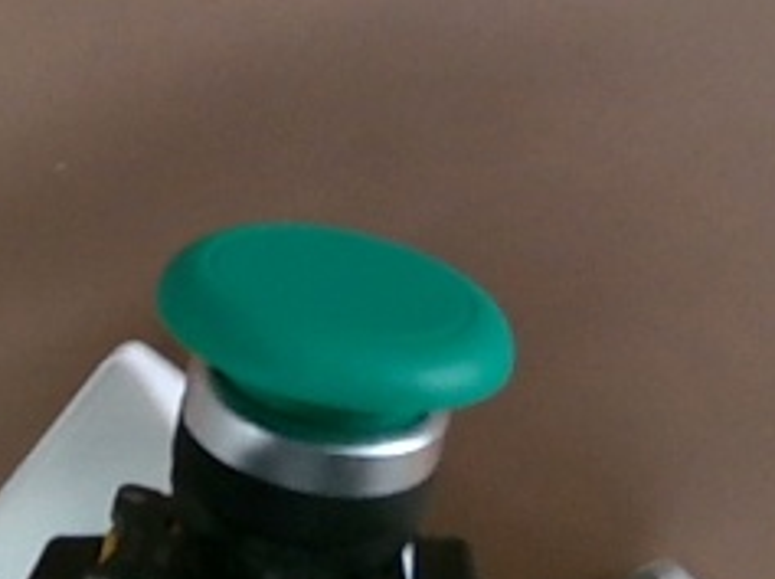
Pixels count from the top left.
Q1. Depth estimate for the green-capped button, please. No need to be exact. Spell it out.
A1. five inches

